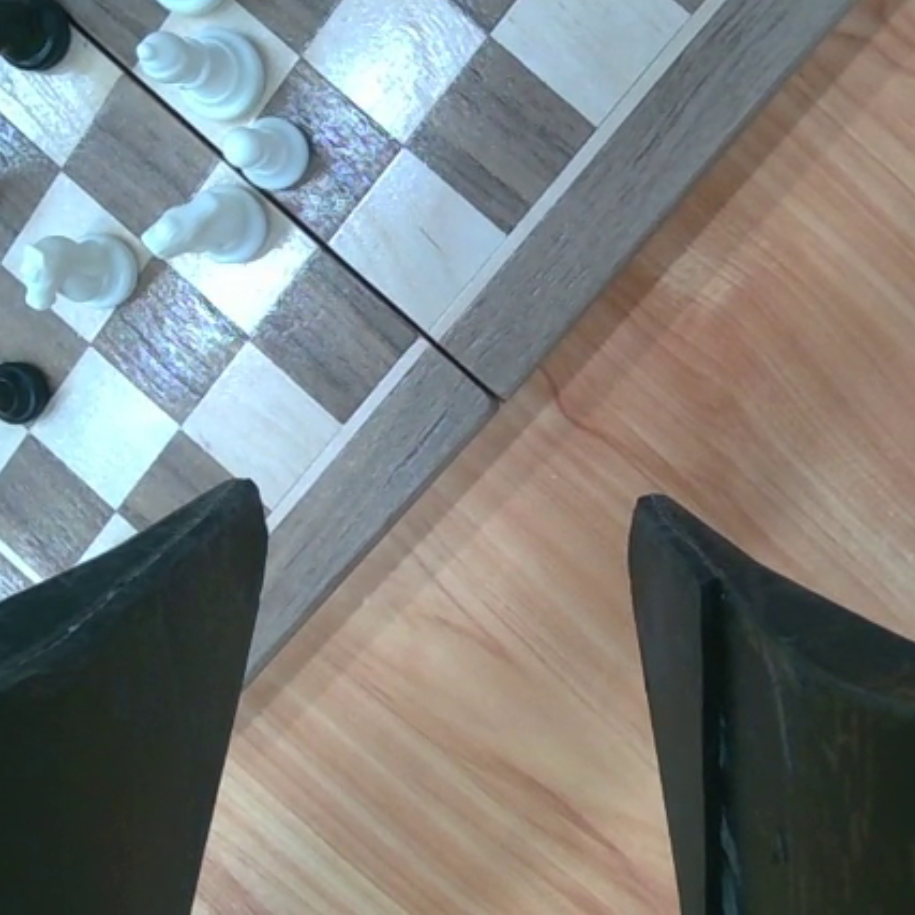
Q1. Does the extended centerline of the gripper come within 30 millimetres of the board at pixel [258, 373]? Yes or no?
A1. no

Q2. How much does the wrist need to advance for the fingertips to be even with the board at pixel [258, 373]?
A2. Approx. 2.5 inches.

